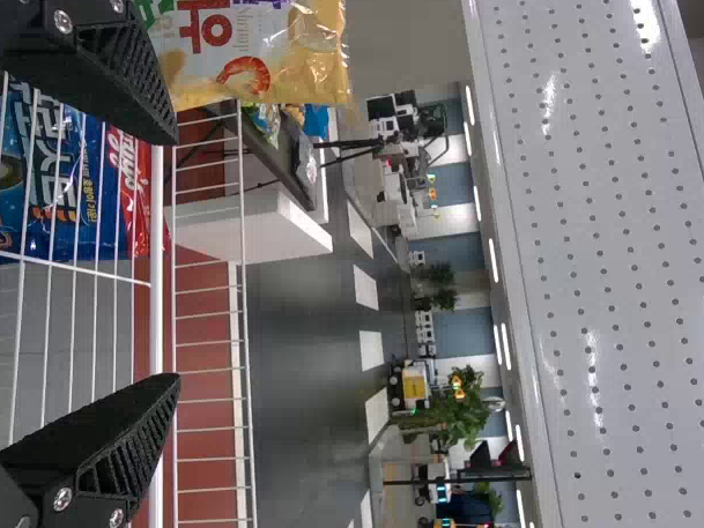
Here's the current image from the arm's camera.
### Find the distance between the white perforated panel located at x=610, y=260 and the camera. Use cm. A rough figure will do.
38cm

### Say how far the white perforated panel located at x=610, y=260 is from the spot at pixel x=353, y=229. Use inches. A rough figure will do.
211in

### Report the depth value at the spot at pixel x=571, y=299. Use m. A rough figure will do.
0.38m

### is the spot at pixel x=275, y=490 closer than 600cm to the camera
Yes

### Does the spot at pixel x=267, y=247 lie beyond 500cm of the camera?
No

